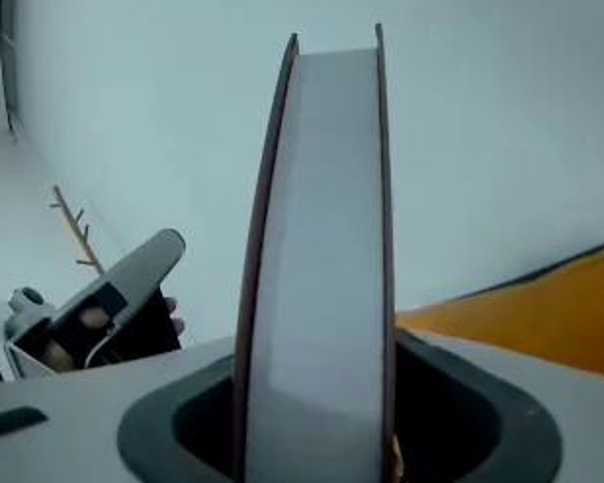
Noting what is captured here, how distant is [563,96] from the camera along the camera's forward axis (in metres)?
0.26

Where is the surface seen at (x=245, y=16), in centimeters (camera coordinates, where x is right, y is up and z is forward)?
(-10.9, 38.1, 41.6)

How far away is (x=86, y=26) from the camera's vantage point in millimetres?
659

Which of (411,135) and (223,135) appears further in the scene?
(223,135)

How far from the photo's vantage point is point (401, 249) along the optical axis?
20.89 inches

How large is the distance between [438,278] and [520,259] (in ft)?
0.50

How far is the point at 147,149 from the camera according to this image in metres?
0.79

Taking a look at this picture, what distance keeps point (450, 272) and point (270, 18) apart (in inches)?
21.53

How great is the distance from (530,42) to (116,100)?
1007 mm

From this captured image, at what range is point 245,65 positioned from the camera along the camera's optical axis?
0.48 metres

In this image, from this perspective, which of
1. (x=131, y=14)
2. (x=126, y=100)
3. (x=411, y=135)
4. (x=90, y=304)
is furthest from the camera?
(x=126, y=100)

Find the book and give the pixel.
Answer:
(321, 249)

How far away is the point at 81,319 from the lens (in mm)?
186

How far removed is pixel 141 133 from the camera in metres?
0.77

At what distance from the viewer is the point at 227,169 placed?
657 mm

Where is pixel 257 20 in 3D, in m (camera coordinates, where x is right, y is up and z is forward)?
(-0.086, 0.367, 0.411)

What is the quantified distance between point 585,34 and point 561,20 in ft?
0.11

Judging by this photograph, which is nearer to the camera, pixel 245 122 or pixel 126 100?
pixel 245 122
